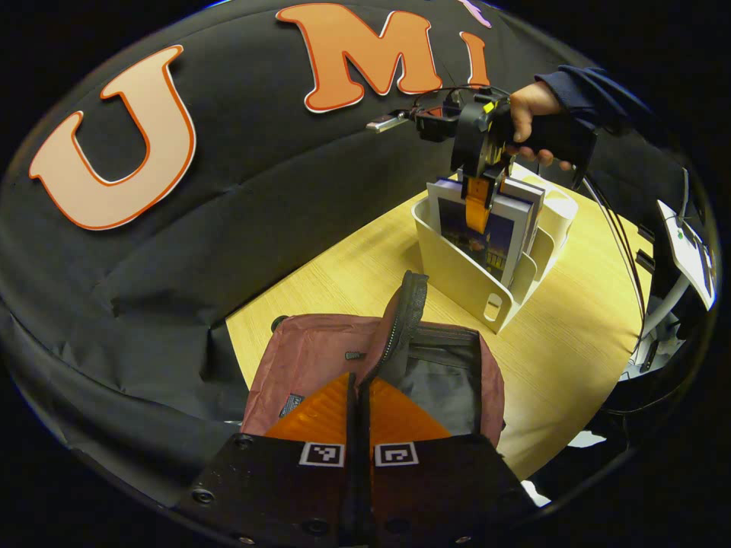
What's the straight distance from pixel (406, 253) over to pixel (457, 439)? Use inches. 21.2 inches.
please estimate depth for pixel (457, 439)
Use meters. 0.066 meters.
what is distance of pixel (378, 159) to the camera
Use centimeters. 50.1 centimeters.
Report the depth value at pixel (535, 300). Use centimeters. 40.4 centimeters.
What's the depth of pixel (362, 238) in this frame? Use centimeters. 66.1 centimeters.
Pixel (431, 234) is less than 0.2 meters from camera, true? No.
